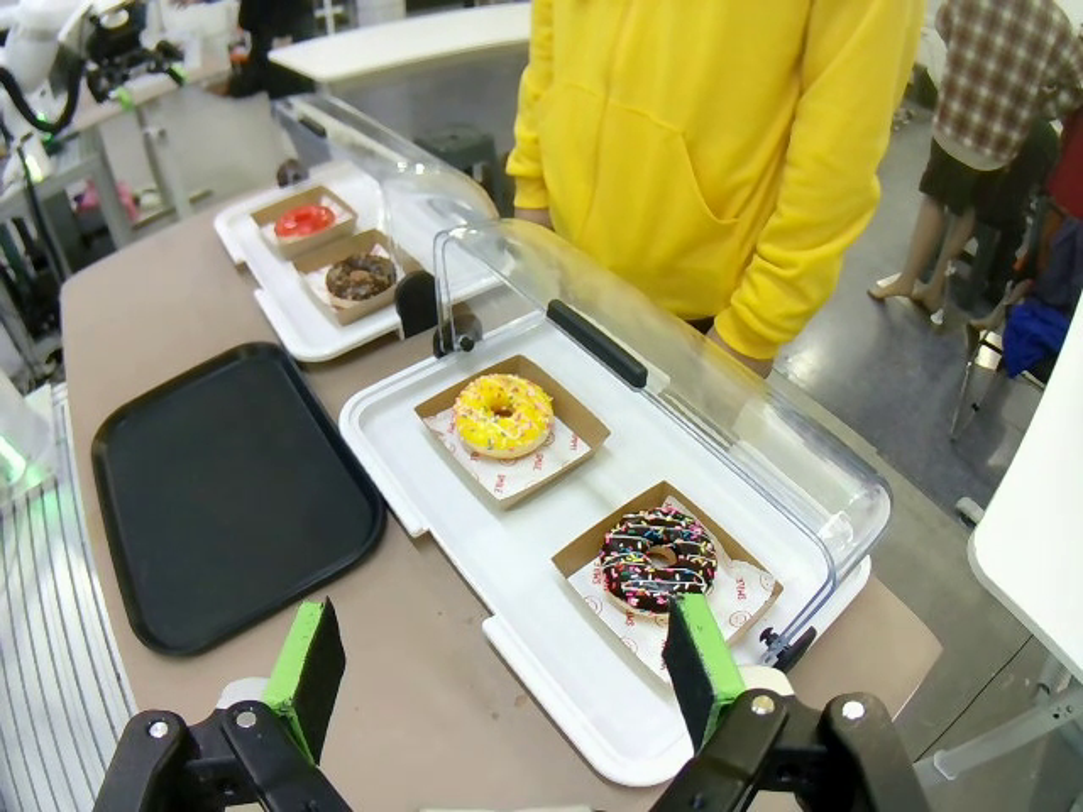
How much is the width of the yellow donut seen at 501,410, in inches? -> 3.7 inches
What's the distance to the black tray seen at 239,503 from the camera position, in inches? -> 22.5 inches
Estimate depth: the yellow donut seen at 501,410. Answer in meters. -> 0.601 meters
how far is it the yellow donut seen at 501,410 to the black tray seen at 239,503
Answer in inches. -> 11.1 inches
